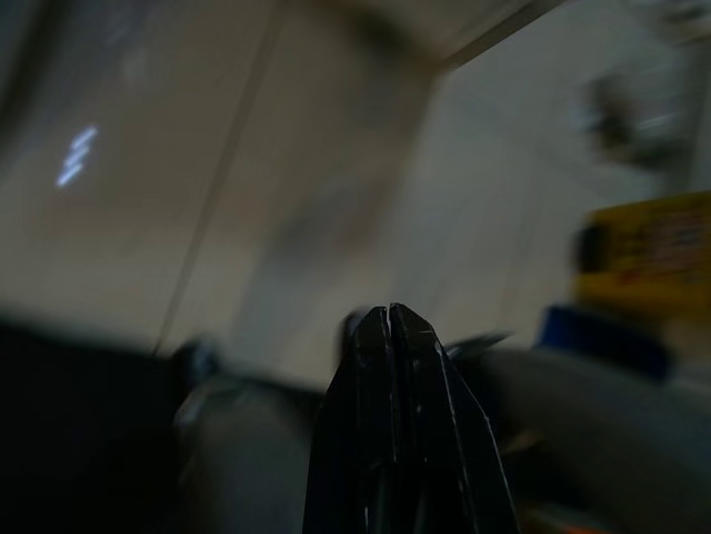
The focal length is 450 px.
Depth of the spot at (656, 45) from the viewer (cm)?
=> 109.7
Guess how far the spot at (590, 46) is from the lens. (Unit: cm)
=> 97.5
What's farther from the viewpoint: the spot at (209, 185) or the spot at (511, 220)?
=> spot at (511, 220)
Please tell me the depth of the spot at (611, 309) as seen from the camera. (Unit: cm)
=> 92.3
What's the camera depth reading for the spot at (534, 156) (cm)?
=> 89.2
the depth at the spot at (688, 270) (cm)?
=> 78.8
